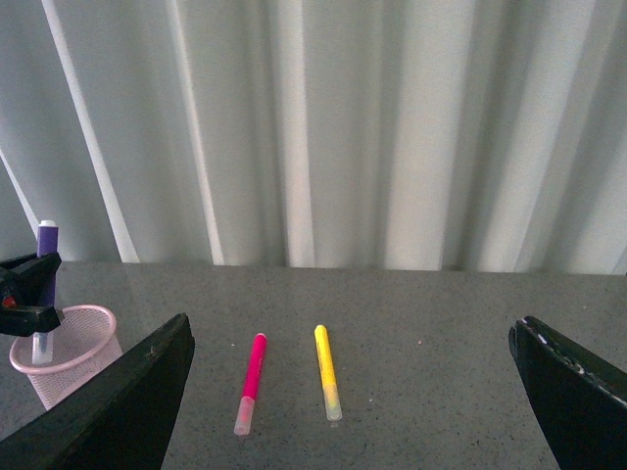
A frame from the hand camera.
| pixel (366, 429) depth from viewpoint (centimeters) | 38.8 |
| pixel (124, 152) distance from viewpoint (centimeters) | 58.2 |
| pixel (454, 121) range from camera (centimeters) | 51.6 |
| pixel (315, 446) compared to pixel (395, 368), nearer | pixel (315, 446) |
| pixel (283, 141) depth estimate (centimeters) | 55.8 |
| depth to pixel (222, 160) (centimeters) | 57.5 |
